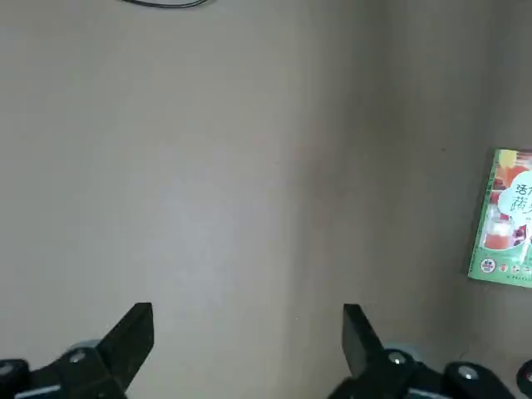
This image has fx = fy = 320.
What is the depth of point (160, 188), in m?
0.58
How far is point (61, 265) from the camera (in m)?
0.59
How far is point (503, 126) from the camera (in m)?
0.57
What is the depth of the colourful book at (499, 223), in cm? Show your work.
Real span ≈ 24.6 cm
Endpoints: (499, 149), (499, 283)
Span in pixels = 283 - 149 = 134 px
Distance = focal length × real span / span in pixels = 320 × 24.6 / 134 = 58.7 cm
